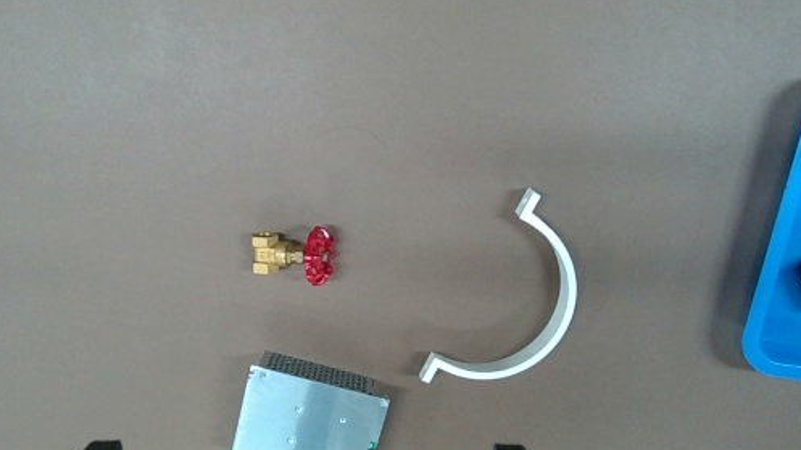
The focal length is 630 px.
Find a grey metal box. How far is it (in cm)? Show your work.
Pixel: (311, 420)
Edges: (242, 402), (379, 437)
Size in the image = √((379 − 242)² + (437 − 402)²) = 141 px
Real size ≈ 13.0 cm
Depth = focal length × real size / size in the image = 630 × 13.0 / 141 = 58.1 cm
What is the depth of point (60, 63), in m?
0.55
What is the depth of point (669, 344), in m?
0.58
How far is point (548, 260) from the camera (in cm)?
56.7
